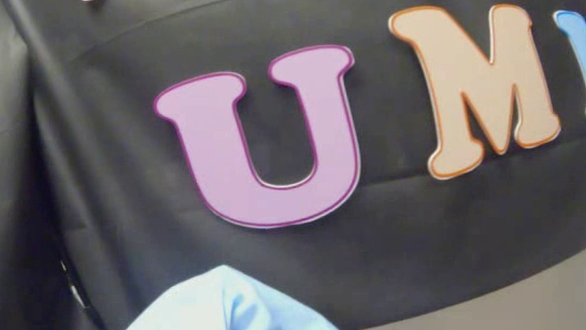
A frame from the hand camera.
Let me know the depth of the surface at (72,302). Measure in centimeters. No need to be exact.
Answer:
about 51cm
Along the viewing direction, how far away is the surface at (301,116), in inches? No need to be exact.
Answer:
about 21in
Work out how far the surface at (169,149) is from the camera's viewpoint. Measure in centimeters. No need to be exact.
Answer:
about 56cm
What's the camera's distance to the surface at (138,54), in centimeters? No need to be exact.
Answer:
about 52cm
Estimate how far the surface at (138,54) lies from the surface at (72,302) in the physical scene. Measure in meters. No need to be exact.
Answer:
about 0.54m
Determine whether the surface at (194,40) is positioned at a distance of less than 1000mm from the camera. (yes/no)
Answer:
yes
